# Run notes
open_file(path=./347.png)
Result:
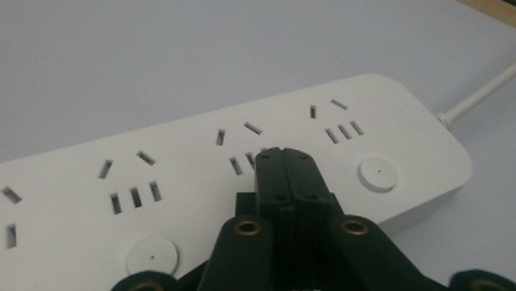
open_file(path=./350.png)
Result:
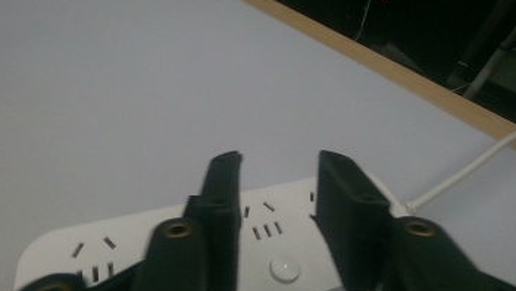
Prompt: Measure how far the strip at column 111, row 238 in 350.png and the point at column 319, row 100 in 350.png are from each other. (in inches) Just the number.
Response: 9

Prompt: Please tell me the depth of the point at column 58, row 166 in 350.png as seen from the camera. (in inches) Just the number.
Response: 8

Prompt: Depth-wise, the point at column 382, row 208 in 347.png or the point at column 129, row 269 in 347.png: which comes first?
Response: point at column 129, row 269 in 347.png

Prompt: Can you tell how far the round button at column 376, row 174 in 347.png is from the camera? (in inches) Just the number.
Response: 5

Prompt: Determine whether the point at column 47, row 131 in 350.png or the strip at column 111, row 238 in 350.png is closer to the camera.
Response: strip at column 111, row 238 in 350.png

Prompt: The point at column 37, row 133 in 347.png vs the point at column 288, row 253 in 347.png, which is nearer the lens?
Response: point at column 288, row 253 in 347.png

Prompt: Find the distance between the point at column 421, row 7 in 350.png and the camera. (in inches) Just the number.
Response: 62

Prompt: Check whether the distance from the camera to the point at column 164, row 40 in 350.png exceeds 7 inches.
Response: yes

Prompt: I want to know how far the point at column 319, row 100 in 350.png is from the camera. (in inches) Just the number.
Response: 13

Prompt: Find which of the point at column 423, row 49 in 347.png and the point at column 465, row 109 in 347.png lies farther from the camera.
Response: point at column 423, row 49 in 347.png

